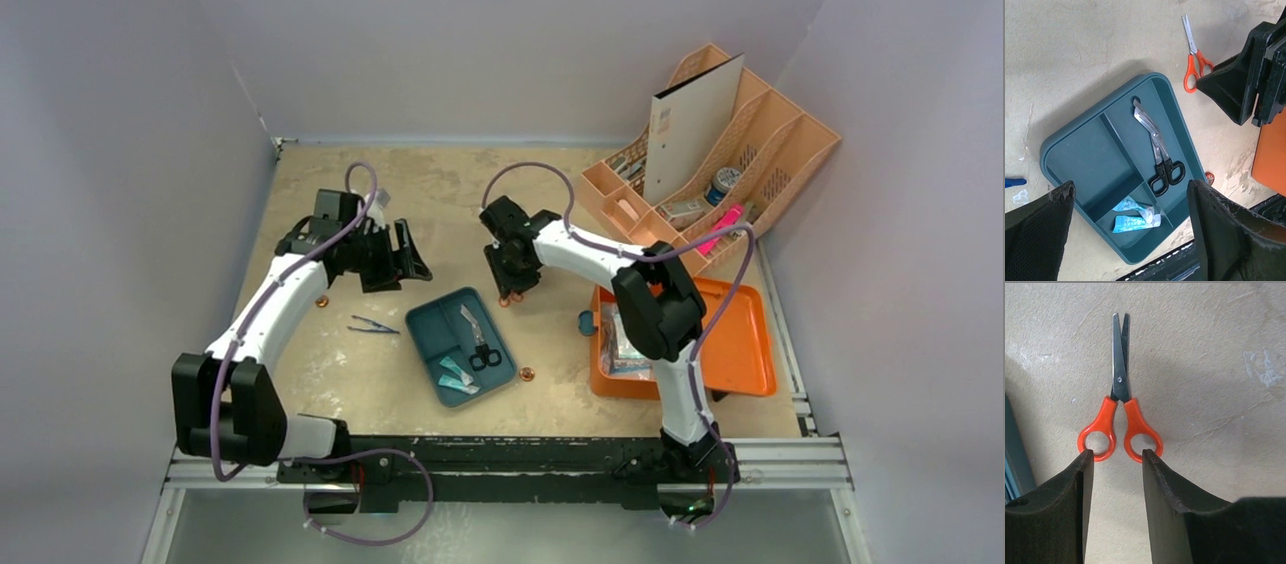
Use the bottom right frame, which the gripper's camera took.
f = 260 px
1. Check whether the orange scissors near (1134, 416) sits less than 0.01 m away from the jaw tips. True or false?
false
